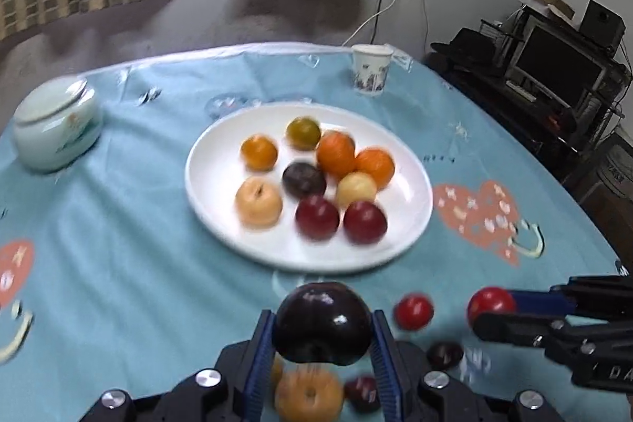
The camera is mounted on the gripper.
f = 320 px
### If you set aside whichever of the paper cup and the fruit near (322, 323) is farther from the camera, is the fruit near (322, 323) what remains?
yes

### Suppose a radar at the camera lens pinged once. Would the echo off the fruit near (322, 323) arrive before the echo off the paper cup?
yes

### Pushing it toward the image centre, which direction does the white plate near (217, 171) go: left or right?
right

